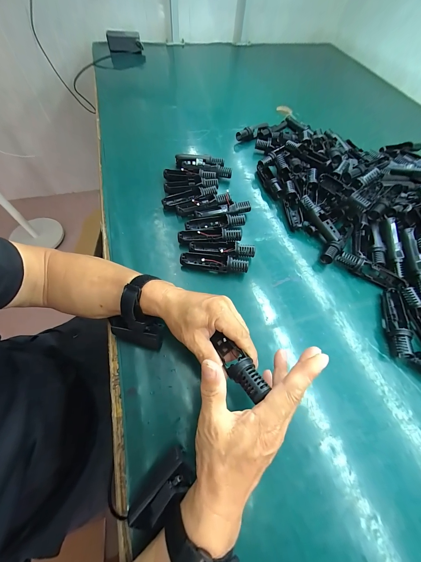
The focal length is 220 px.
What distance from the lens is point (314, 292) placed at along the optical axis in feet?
1.304

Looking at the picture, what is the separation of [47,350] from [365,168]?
0.769 metres

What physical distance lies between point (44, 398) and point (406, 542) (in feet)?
1.666

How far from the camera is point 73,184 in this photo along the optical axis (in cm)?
150.1

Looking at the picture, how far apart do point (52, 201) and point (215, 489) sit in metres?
1.926

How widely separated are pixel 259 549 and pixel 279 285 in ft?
1.090

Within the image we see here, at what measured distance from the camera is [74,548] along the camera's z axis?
1.944 feet

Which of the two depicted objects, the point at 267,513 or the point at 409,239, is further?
the point at 409,239

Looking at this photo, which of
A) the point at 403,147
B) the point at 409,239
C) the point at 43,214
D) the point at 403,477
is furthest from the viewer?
the point at 43,214

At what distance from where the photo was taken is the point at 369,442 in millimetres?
284

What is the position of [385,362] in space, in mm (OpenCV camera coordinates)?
(275, 128, 341)

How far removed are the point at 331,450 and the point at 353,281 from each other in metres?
0.282

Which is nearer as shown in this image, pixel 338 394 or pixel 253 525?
pixel 253 525

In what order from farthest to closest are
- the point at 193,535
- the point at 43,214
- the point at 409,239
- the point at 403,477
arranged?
the point at 43,214
the point at 409,239
the point at 403,477
the point at 193,535

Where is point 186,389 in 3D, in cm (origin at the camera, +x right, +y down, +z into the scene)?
(-3.3, 15.2, 30.2)

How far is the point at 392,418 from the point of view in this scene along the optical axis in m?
0.300

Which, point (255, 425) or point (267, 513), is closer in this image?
point (255, 425)

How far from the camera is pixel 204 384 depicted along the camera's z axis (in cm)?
20.6

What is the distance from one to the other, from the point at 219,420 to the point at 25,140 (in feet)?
5.886

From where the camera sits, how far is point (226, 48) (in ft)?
3.140

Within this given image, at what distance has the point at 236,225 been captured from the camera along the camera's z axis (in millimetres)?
443

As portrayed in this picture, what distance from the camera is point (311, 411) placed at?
0.979ft

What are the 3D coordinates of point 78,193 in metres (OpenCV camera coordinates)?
(-0.945, -0.627, 1.555)
